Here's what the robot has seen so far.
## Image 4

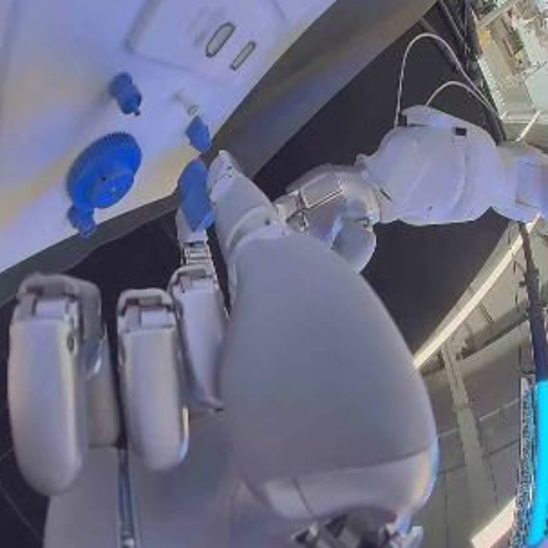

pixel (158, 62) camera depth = 11 cm
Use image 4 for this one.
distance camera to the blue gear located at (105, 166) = 13 cm
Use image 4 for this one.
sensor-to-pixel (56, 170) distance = 11 cm
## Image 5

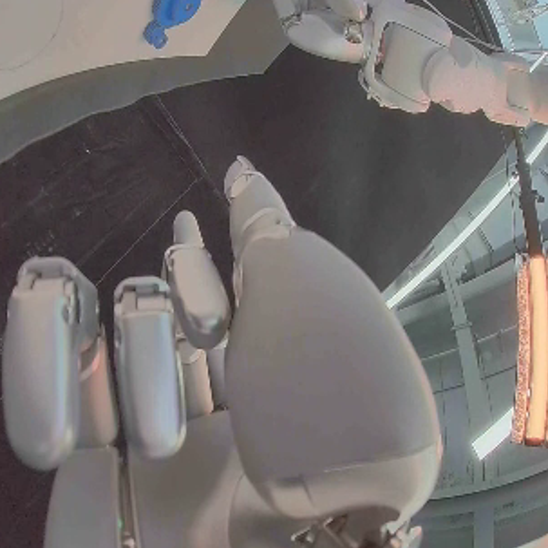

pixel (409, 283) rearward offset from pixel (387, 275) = 97 cm
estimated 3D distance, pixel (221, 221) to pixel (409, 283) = 208 cm
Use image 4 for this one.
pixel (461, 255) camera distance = 110 cm
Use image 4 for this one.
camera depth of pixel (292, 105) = 40 cm
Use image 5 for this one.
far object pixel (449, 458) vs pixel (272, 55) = Pixel (449, 458)
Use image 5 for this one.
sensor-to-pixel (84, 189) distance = 58 cm
